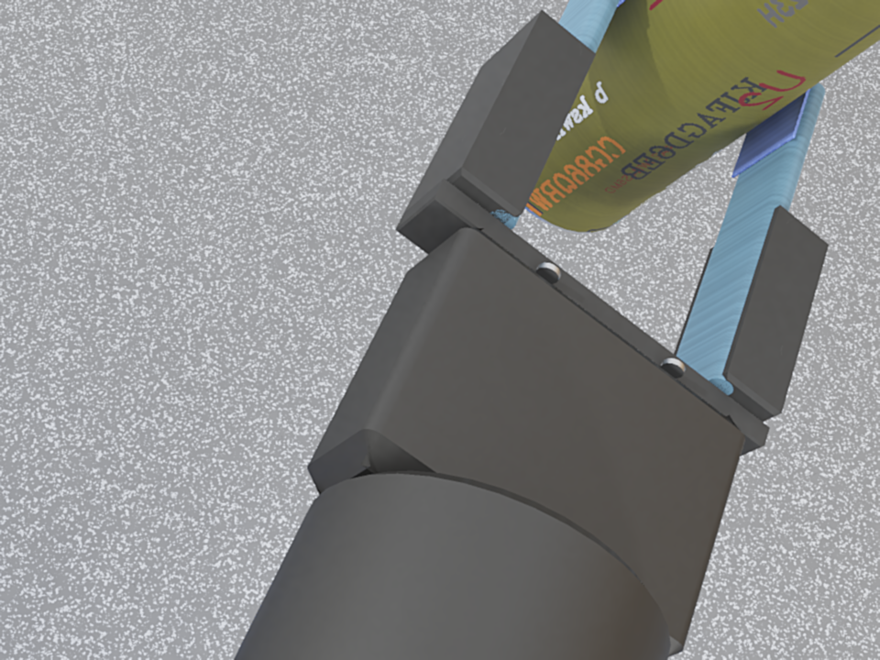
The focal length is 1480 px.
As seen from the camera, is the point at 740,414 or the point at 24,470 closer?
the point at 740,414

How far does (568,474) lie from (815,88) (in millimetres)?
144

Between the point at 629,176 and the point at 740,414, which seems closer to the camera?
the point at 740,414

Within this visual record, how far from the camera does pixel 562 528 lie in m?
0.244

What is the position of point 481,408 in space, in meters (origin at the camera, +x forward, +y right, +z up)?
(0.272, 0.008, -0.014)

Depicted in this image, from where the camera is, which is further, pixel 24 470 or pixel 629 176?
pixel 24 470

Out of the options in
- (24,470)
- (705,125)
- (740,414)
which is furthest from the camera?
(24,470)

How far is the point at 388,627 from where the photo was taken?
0.230 meters

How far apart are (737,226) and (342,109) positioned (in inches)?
57.97

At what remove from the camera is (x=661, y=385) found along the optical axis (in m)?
0.299

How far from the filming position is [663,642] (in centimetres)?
25.6

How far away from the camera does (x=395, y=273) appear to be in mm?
1658

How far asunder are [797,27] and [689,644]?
1184 millimetres

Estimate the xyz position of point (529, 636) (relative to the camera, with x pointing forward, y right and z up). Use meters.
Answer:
(0.232, 0.014, -0.048)

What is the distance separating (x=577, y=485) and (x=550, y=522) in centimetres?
3.5

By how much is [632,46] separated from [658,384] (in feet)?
0.320

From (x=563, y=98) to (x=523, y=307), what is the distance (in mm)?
55

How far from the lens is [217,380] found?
1.553 m

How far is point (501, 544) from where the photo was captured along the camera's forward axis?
0.239 m

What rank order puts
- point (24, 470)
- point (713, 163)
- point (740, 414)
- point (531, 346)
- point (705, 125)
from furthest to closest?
point (713, 163) → point (24, 470) → point (705, 125) → point (740, 414) → point (531, 346)

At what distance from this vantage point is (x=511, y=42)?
0.329 m

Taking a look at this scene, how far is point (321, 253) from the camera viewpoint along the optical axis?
1.663 metres

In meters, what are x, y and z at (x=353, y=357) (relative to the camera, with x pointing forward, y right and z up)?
(1.588, -0.093, -0.029)
